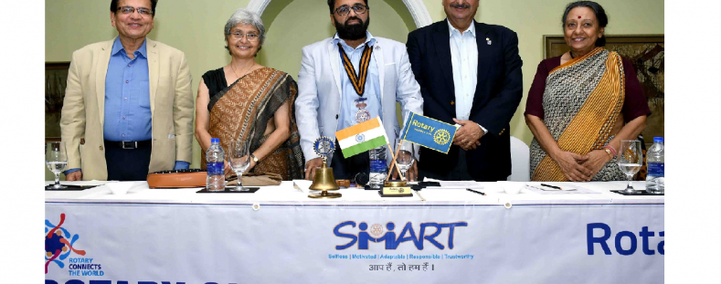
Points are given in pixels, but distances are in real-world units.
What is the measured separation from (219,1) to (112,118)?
6.78 ft

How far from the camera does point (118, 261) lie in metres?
1.50

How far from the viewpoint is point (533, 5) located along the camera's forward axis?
13.4 ft

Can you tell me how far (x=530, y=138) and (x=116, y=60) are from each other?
125 inches

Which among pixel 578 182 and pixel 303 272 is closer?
pixel 303 272

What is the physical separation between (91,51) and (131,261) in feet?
4.25

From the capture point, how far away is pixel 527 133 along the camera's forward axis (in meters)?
4.23

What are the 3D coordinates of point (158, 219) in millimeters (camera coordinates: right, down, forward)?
(-579, 222, 1492)

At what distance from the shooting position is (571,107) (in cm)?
222

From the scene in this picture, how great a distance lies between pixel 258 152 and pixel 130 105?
62cm

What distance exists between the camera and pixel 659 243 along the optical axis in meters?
1.45

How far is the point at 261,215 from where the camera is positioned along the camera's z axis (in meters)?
1.47

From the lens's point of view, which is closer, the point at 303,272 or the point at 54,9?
the point at 303,272

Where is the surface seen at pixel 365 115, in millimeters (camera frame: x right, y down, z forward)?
(21, -119, 2303)

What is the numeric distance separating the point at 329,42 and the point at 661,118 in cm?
310

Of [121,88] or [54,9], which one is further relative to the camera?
[54,9]

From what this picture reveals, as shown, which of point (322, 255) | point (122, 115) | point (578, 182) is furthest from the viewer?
point (122, 115)

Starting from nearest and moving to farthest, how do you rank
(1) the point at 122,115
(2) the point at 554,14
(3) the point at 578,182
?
1. (3) the point at 578,182
2. (1) the point at 122,115
3. (2) the point at 554,14

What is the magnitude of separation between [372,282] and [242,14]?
61.8 inches

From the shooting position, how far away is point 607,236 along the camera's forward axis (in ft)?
4.76

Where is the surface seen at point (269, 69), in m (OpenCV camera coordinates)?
(-0.45, -0.36, 2.55)

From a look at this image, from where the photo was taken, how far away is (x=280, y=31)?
16.4ft

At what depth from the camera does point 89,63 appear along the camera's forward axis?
235 cm
